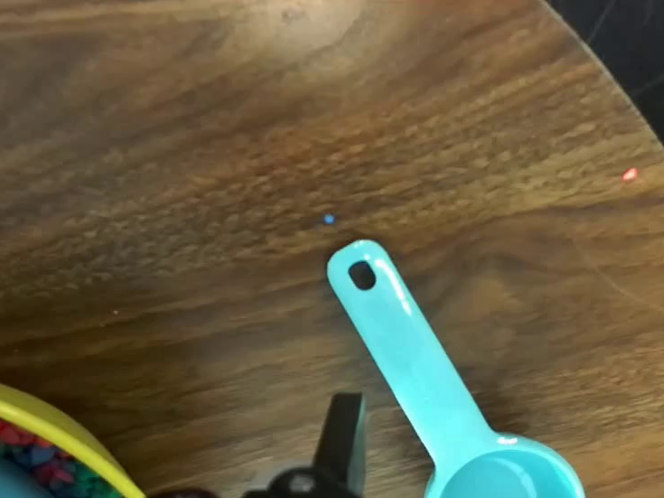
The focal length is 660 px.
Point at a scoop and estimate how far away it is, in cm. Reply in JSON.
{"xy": [503, 489], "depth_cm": 26.2}
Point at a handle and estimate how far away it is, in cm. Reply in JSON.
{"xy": [383, 310], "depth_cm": 23.1}
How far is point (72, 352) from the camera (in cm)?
22.5
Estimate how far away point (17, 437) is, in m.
0.182
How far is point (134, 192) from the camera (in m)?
0.213
